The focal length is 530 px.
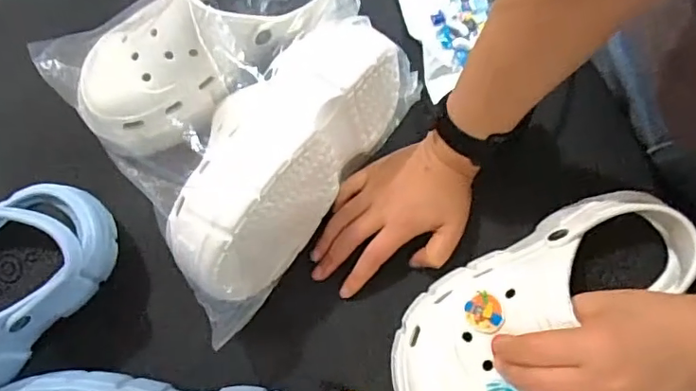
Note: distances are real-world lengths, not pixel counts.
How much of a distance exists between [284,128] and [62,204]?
194 mm

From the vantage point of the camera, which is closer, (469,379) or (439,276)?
(469,379)

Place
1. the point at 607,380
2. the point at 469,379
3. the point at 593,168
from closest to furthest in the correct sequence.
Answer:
the point at 607,380 → the point at 469,379 → the point at 593,168

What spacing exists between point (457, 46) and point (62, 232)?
1.289 feet

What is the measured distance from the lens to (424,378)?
39.5 centimetres

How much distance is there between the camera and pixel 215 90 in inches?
17.95

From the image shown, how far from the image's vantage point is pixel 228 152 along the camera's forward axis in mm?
398

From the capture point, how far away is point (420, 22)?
53.5 cm

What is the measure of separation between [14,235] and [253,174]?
0.206 metres

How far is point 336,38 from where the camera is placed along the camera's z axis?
1.454 ft

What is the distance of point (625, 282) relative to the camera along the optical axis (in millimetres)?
427

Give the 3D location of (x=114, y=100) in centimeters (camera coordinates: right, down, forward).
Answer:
(-19.3, -7.8, 42.4)

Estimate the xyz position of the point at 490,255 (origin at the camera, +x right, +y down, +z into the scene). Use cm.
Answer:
(11.8, 4.9, 45.4)

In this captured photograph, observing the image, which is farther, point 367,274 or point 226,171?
point 367,274

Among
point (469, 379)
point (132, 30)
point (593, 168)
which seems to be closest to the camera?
point (469, 379)

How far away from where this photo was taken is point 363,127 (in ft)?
1.489

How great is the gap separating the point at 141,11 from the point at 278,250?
0.231 meters

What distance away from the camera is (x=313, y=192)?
1.412 feet

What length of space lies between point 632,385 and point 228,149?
0.301 metres

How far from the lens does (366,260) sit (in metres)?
0.456

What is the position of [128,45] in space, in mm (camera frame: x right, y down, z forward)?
(-182, -124, 427)

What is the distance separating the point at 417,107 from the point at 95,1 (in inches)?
13.36

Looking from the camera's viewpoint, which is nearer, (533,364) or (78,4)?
(533,364)
